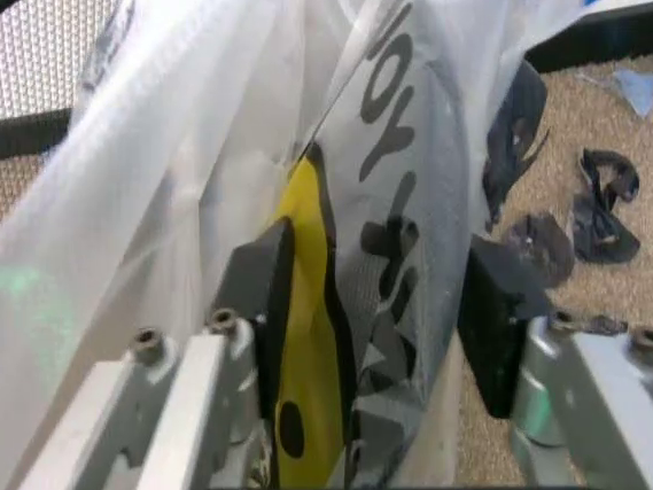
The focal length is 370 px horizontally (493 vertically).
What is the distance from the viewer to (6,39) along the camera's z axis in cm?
43.3

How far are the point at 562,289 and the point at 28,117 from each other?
0.674 metres

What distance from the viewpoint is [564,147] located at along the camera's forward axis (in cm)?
40.3

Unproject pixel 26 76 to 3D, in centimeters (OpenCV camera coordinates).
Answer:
(-38.1, -16.1, 46.4)

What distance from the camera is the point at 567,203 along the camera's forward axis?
1.242 feet

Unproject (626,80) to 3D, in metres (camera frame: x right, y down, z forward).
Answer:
(0.336, -0.138, 0.416)

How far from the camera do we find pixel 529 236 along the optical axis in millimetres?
373

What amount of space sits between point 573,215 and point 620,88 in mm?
143

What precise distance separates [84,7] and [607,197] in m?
0.571

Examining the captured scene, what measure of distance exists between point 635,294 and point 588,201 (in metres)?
0.077

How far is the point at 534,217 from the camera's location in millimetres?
379

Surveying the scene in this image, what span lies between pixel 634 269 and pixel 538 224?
3.33 inches

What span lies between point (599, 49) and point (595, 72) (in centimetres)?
1.9

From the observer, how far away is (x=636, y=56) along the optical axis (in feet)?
1.392

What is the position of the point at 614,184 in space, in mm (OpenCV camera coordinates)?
(291, -46, 376)

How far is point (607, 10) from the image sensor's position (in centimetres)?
39.5

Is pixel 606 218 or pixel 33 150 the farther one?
pixel 33 150

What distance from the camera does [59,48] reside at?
1.435 feet

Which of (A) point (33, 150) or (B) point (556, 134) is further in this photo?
(A) point (33, 150)

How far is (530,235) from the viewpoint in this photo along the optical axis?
1.225 ft
